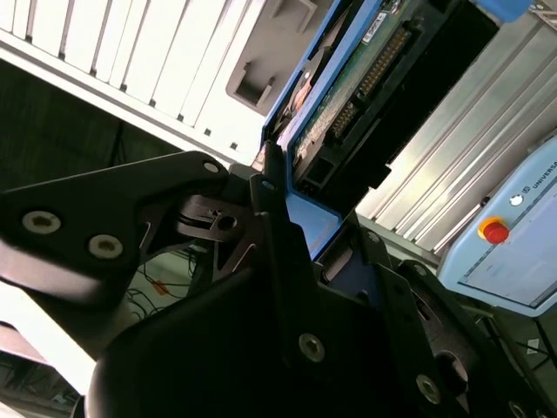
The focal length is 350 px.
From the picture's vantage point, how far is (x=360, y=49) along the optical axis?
127mm

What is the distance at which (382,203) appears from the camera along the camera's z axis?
513 millimetres

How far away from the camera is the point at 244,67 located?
0.408m

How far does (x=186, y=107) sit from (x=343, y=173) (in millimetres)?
373

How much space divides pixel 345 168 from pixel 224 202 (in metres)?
0.049

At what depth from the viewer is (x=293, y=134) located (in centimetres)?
15.6

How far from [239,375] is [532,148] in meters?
0.508

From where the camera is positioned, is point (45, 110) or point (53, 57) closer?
point (53, 57)

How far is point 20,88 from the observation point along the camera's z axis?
49.59 inches

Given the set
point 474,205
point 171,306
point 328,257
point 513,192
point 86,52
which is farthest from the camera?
point 474,205

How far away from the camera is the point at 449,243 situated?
543 mm

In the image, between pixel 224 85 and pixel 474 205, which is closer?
pixel 224 85

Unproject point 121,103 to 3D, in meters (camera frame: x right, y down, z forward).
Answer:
(-0.206, -0.137, 0.451)

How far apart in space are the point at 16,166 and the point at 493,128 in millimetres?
1682

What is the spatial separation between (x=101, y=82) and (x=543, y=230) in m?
0.638

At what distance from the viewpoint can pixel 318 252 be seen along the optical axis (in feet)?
0.458

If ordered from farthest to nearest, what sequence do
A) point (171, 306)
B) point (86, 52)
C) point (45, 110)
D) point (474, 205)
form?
point (45, 110), point (474, 205), point (86, 52), point (171, 306)

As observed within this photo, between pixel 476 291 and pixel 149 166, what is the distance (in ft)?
1.943

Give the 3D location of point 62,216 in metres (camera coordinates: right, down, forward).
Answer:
(-0.044, 0.002, 0.070)

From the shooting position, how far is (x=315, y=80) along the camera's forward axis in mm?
177

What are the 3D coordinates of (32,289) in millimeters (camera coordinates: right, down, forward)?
(-47, 16, 66)

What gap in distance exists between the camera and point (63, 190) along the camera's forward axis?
76mm
